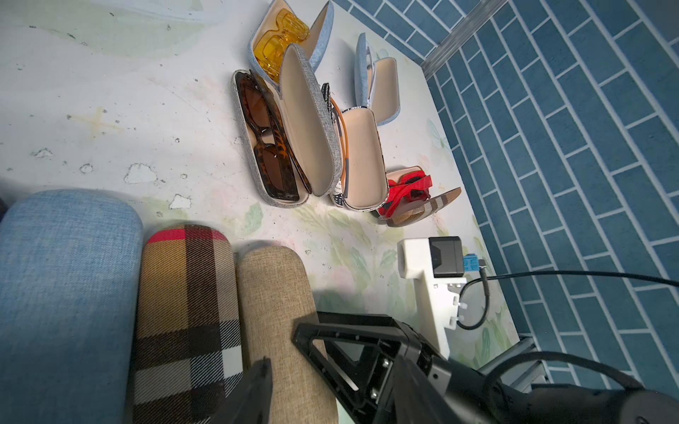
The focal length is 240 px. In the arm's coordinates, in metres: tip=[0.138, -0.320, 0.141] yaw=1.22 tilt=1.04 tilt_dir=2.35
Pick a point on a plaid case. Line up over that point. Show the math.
Plaid case: at (184, 293)
Where the gripper would land: (246, 351)
Offset right in the picture: about -0.047 m
Offset up in the picture: about 0.035 m
Picture right, in the arm's axes = (cos(yaw), sin(yaw)) = (cos(1.22), sin(1.22)) = (0.344, 0.939)
Picture up, in the arm's axes = (-sin(yaw), cos(yaw)) = (-0.939, 0.344)
Move = offset right * picture right + offset up * picture up = -0.047 * (0.344, 0.939) + 0.035 * (-0.939, 0.344) = (-0.049, -0.032) m
New position = tip + move = (0.138, -0.320) + (-0.049, -0.032) = (0.089, -0.352) m
Distance to move = sqrt((-0.049)^2 + (-0.032)^2) = 0.059 m
Already lined up (within 0.02 m)? 0.059 >= 0.02, so no
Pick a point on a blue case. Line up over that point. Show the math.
Blue case: at (66, 275)
Where the gripper would land: (246, 351)
Offset right in the picture: about -0.106 m
Offset up in the picture: about 0.039 m
Picture right, in the arm's axes = (cos(yaw), sin(yaw)) = (cos(1.22), sin(1.22)) = (0.344, 0.939)
Picture up, in the arm's axes = (-sin(yaw), cos(yaw)) = (-0.939, 0.344)
Move = offset right * picture right + offset up * picture up = -0.106 * (0.344, 0.939) + 0.039 * (-0.939, 0.344) = (-0.073, -0.086) m
New position = tip + move = (0.138, -0.320) + (-0.073, -0.086) = (0.065, -0.406) m
Distance to move = sqrt((-0.073)^2 + (-0.086)^2) = 0.113 m
Already lined up (within 0.02 m)? 0.113 >= 0.02, so no
